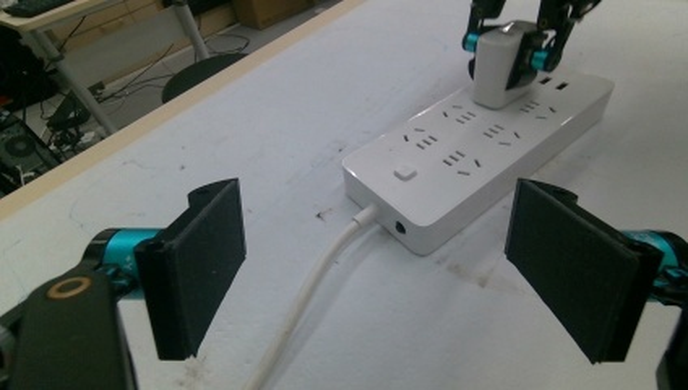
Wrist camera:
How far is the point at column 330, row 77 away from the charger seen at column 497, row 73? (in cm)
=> Roughly 20.8 cm.
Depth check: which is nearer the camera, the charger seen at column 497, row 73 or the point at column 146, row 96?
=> It's the charger seen at column 497, row 73.
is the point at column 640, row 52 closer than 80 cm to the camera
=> yes
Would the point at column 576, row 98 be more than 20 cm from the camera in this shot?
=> yes
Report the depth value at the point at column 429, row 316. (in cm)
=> Somewhere near 19.8 cm.
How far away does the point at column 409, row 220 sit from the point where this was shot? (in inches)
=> Approximately 8.3 in.
